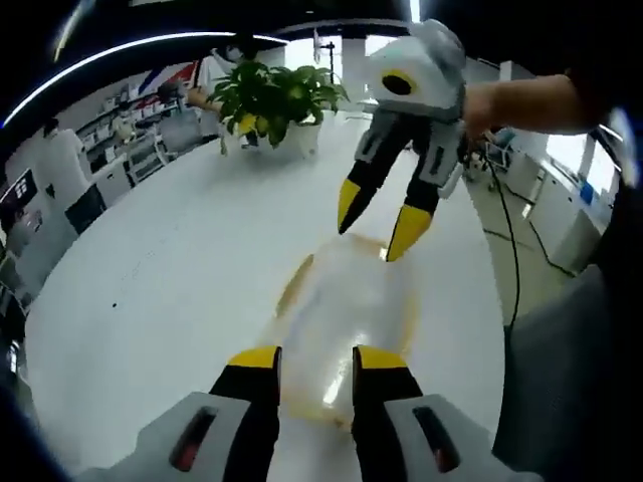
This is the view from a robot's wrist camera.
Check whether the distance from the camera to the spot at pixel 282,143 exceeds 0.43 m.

Yes

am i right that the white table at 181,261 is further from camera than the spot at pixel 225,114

No

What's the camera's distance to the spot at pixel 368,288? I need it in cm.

Somewhere near 27 cm.

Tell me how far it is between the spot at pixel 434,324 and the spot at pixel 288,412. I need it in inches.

Looks like 8 in.

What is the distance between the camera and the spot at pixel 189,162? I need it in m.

Approximately 0.73 m.

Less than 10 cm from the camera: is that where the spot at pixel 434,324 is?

No

